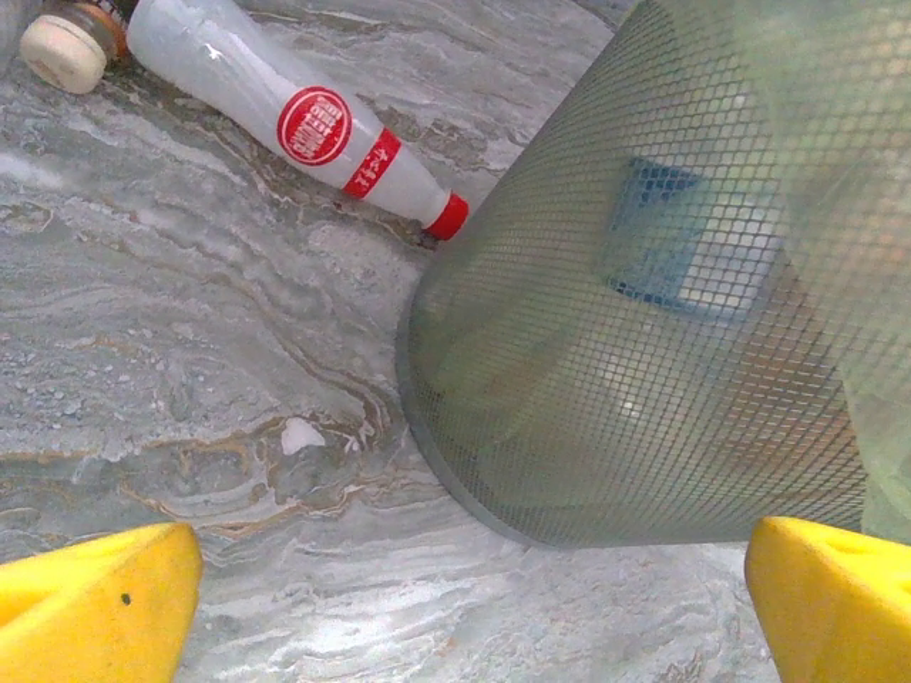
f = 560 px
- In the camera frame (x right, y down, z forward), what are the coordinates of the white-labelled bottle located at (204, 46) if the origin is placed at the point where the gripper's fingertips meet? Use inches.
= -5.3, -7.4, 7.6
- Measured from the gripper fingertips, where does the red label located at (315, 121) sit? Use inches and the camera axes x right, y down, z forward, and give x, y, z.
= -3.2, -6.1, 8.3
